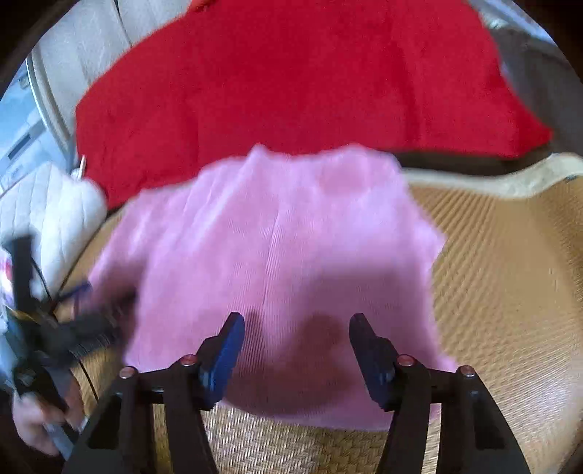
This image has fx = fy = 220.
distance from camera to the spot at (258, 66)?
320 millimeters
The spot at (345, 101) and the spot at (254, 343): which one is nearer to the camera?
the spot at (254, 343)
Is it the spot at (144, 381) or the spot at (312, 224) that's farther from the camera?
the spot at (312, 224)
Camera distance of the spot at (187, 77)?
347 millimeters
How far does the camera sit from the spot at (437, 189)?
270 millimeters
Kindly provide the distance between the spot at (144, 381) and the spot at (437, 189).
367 millimeters
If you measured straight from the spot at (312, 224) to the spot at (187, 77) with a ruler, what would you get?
489 millimeters
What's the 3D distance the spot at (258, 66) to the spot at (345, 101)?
194 millimeters
